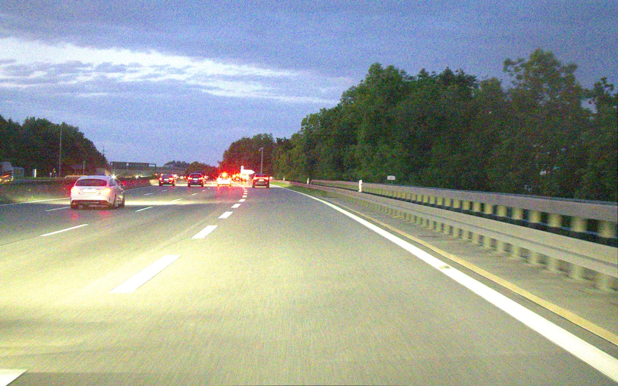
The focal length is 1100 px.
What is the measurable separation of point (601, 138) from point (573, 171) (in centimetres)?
286

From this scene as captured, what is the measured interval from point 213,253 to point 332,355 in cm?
1187

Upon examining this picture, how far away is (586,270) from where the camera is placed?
14652mm

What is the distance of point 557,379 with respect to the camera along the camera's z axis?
324 inches

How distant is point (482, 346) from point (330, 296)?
4106 millimetres

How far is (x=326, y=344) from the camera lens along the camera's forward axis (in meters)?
10.0

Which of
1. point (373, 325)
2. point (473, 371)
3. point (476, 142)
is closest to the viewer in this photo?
point (473, 371)

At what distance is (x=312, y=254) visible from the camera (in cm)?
2106

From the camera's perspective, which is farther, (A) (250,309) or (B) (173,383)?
(A) (250,309)

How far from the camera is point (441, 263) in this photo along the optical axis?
19.0 meters

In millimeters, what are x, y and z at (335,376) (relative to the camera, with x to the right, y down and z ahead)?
(214, 1413, 8380)

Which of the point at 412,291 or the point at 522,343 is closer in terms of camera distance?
the point at 522,343

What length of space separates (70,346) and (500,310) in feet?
17.0

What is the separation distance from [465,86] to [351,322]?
204ft

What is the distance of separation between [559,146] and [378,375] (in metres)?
61.4

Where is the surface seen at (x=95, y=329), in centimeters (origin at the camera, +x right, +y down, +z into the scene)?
(-206, 136, 1073)

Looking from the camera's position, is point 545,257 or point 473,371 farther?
point 545,257

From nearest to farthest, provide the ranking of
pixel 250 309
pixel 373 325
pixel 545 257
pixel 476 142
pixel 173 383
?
1. pixel 173 383
2. pixel 373 325
3. pixel 250 309
4. pixel 545 257
5. pixel 476 142

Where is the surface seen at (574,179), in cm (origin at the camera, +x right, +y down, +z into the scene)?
(1881, -71, 7762)

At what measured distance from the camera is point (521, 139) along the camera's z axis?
68.9 meters

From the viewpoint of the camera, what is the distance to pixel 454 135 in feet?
243

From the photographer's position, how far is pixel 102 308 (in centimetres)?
1245

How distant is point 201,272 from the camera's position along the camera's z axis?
670 inches
